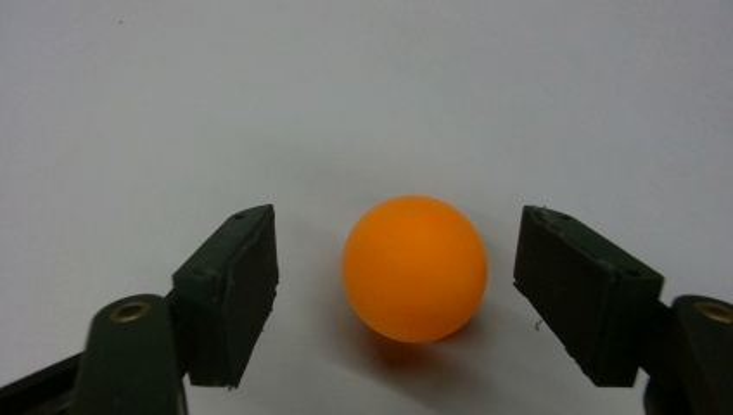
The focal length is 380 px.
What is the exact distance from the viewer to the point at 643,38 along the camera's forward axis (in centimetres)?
19.1

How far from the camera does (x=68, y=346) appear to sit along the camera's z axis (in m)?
0.115

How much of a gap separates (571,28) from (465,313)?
6.87 inches

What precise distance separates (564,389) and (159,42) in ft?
0.721

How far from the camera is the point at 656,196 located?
14.7 cm

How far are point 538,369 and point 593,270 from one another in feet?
0.197

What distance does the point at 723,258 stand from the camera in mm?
135

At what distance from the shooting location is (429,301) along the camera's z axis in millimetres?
92

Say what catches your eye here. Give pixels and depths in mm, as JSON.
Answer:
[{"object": "orange ball", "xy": [415, 267], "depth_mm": 93}]

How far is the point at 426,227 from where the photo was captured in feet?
0.318

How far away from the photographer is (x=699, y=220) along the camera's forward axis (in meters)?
0.142

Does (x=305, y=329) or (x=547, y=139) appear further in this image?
(x=547, y=139)

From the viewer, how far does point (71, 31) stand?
0.182 metres

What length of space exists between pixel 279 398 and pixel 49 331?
0.251 feet

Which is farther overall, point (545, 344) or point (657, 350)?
point (545, 344)

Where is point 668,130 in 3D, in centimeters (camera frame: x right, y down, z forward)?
(13.2, -3.3, 16.3)

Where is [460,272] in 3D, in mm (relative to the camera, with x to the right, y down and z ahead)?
(24, 16, 94)
